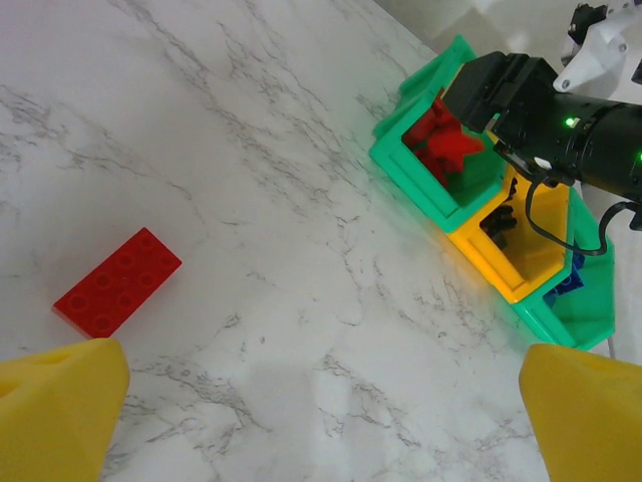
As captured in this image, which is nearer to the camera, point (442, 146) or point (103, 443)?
point (103, 443)

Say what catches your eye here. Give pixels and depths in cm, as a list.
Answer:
- worktop (301, 151): 35.0 cm

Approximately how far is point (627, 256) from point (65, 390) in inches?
33.84

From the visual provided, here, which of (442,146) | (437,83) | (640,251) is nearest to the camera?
(437,83)

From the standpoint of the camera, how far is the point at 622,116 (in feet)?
0.79

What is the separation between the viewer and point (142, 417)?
0.733 feet

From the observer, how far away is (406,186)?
0.38m

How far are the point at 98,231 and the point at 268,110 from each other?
0.569 feet

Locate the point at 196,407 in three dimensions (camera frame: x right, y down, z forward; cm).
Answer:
(-7.7, 10.4, 24.2)

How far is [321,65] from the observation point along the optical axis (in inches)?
15.62

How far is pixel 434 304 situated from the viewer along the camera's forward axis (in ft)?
1.31

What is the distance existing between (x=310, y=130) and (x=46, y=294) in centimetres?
24.5

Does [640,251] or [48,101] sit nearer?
[48,101]

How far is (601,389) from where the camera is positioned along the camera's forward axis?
0.07 meters

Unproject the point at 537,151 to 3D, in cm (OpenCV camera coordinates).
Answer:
(16.2, -6.6, 29.1)

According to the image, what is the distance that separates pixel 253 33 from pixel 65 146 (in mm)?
198

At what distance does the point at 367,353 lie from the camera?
332 mm

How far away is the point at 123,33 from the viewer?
0.919 feet
